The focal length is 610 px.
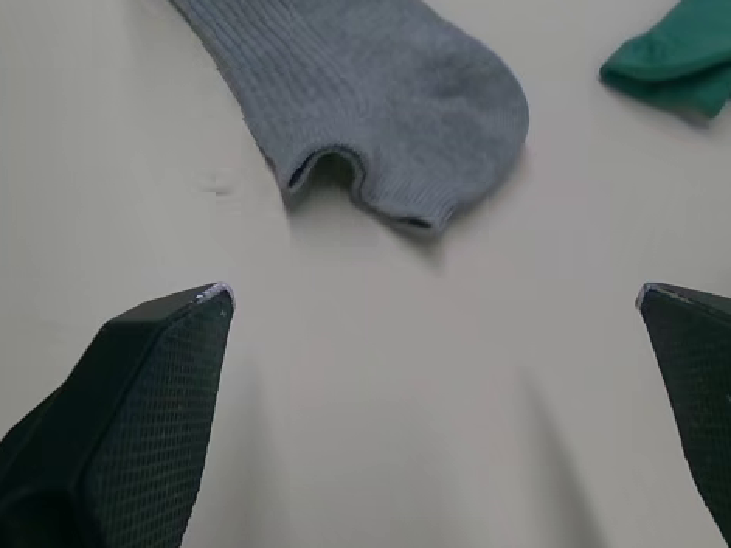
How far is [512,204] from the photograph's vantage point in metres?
0.190

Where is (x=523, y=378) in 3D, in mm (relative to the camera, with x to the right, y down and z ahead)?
(43, 28, 164)

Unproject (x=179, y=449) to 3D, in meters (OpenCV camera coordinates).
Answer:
(-0.024, 0.023, 0.080)

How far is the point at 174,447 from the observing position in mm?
79

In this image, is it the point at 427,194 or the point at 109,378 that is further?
the point at 427,194

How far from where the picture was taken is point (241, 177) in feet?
0.564

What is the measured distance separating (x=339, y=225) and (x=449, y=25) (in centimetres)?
10.1

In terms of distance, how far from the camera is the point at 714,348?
0.080 m

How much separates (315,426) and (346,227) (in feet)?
0.184

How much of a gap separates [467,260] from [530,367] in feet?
0.115

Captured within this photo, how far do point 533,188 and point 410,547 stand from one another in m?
0.114

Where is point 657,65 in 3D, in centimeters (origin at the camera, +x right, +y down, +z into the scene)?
(11.1, -7.9, 22.1)

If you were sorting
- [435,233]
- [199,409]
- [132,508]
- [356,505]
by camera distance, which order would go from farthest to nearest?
[435,233]
[356,505]
[199,409]
[132,508]

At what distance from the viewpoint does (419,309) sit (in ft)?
0.545

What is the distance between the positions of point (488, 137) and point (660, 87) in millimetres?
87

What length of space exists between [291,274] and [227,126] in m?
0.051

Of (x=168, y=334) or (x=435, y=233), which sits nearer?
(x=168, y=334)

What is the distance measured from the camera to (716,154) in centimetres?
22.6

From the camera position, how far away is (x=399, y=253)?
172 mm

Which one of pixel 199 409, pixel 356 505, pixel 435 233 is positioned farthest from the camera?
pixel 435 233

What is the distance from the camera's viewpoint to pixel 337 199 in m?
0.176

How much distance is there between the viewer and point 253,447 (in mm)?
141

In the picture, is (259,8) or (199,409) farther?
(259,8)
